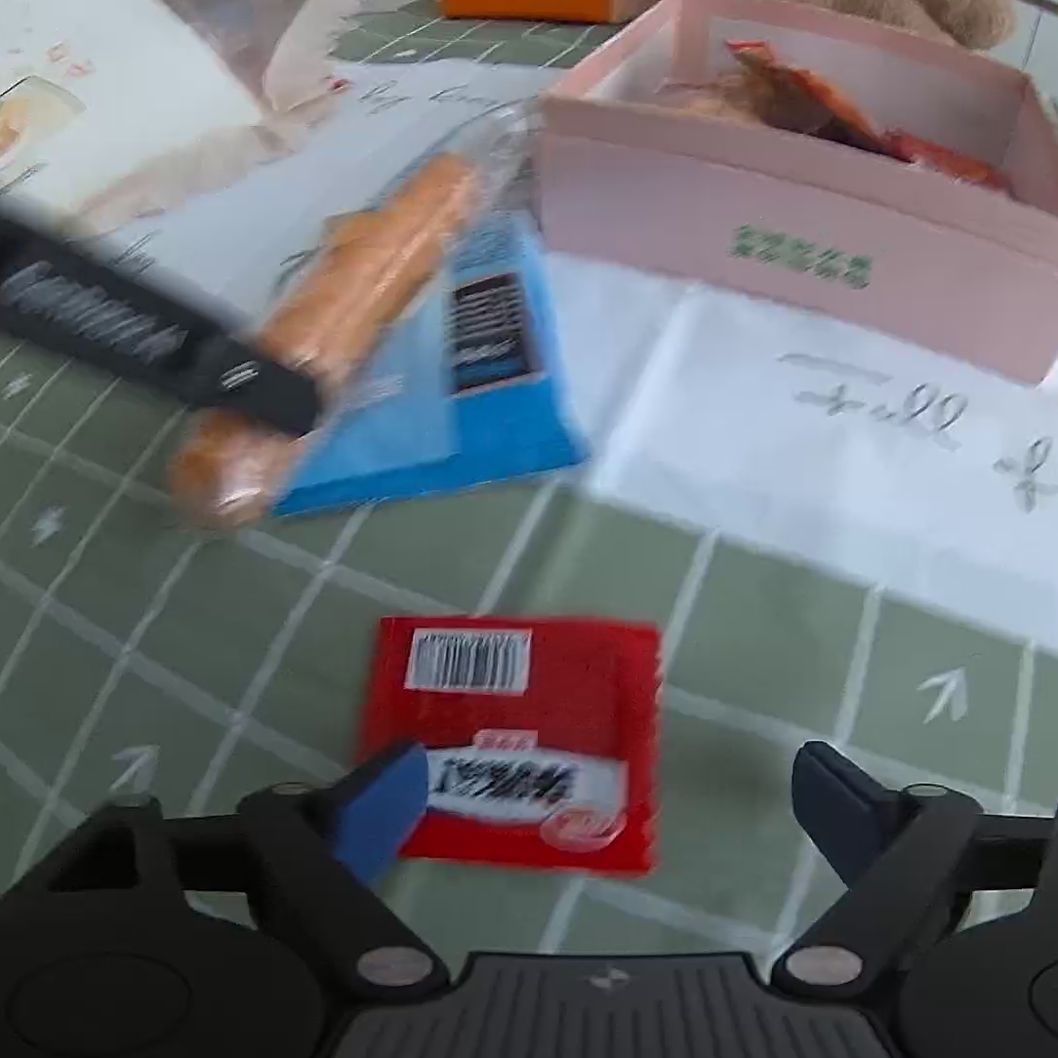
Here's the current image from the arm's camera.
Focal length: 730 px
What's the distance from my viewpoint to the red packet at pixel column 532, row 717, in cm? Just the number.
16.4
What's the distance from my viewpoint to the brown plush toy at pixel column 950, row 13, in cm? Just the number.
30.6
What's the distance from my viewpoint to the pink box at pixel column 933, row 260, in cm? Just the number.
20.6
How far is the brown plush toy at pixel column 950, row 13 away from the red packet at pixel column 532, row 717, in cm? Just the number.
46.4
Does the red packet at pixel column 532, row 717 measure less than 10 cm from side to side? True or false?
True.
